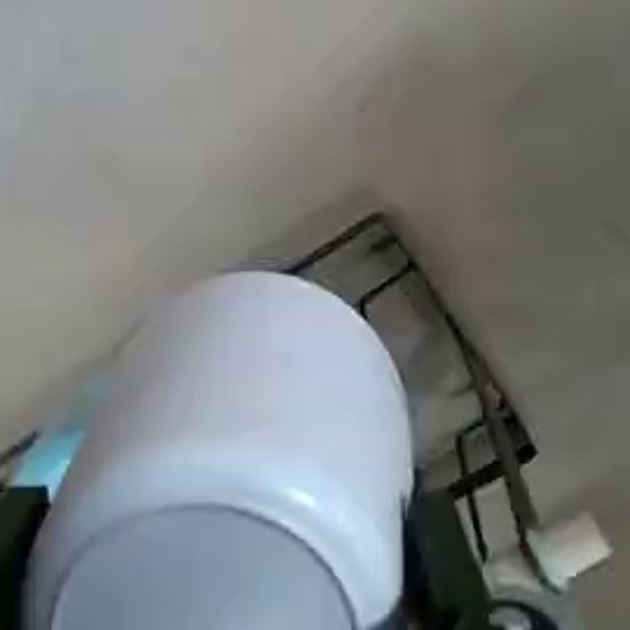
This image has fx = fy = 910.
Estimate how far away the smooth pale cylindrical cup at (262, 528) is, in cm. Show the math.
Physical span: about 5.1 cm
Edge pixels: (47, 519), (400, 534)
Apparent span = sqrt((400 - 47)^2 + (534 - 519)^2) = 353 px
Distance from the camera = focal length * physical span / apparent span = 910 * 5.1 / 353 = 13.1 cm
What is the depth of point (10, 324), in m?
0.410
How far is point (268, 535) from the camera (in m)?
0.124
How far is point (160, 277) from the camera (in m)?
0.403
